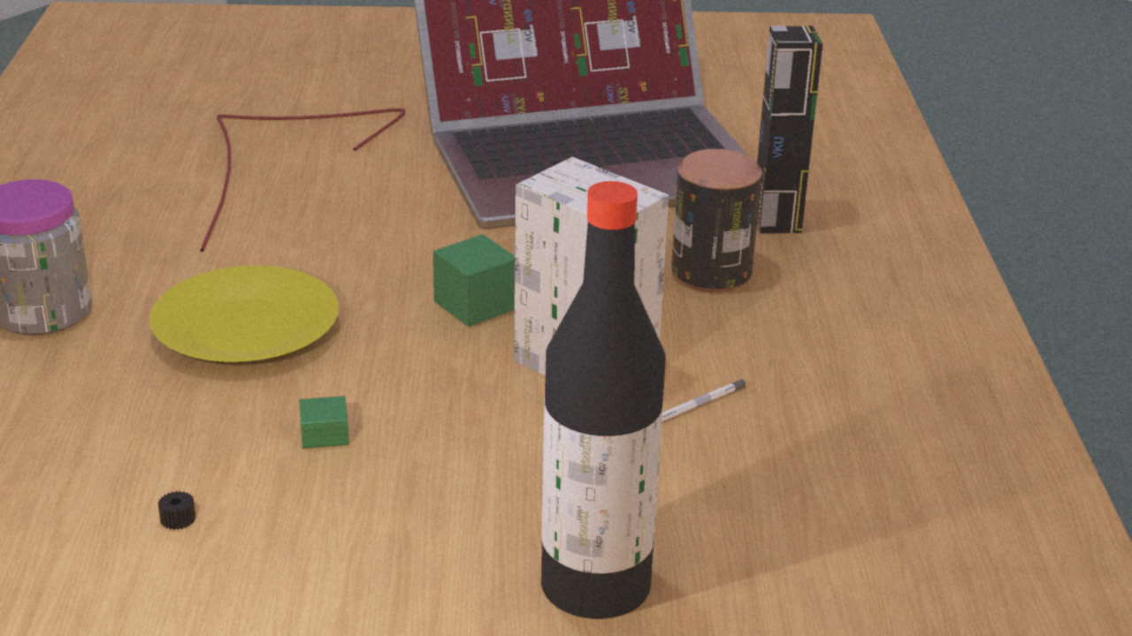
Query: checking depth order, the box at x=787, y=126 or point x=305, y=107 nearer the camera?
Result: The box at x=787, y=126.
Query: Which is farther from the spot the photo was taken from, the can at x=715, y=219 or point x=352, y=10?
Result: Point x=352, y=10.
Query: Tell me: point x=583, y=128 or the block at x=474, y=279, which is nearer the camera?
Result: The block at x=474, y=279.
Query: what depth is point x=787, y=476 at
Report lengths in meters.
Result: 1.25m.
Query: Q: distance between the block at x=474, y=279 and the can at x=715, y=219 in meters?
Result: 0.22m.
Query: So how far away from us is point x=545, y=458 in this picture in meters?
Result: 1.07m.
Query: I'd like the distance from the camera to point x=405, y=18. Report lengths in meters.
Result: 2.03m.
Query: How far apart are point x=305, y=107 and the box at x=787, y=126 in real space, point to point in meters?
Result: 0.57m.
